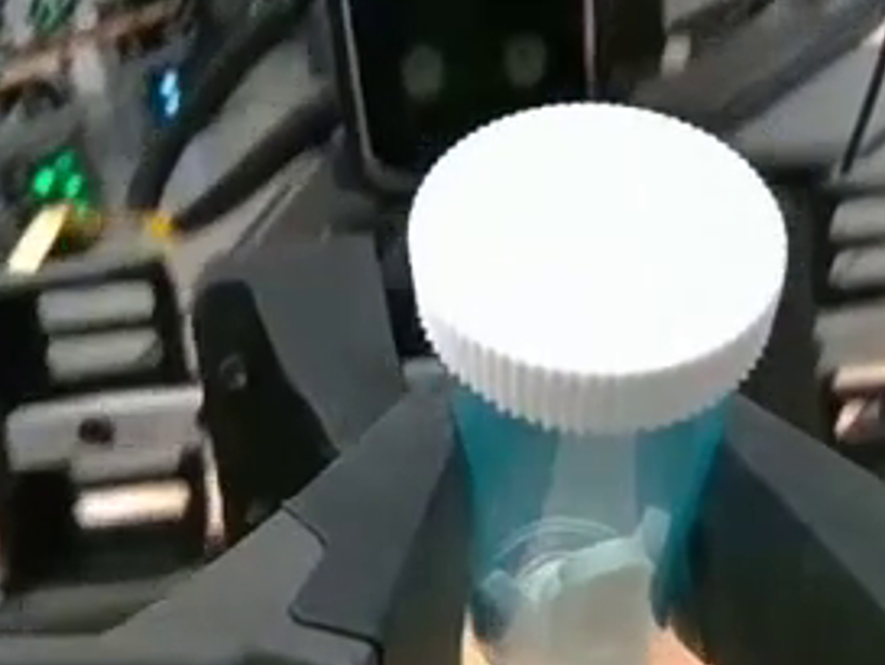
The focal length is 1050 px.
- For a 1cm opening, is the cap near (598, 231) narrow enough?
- no
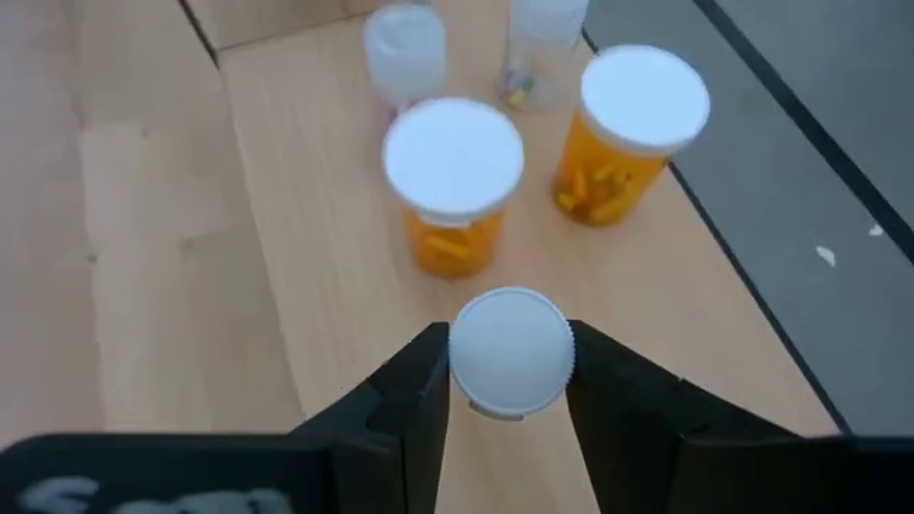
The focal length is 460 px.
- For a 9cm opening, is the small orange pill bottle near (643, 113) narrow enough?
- yes
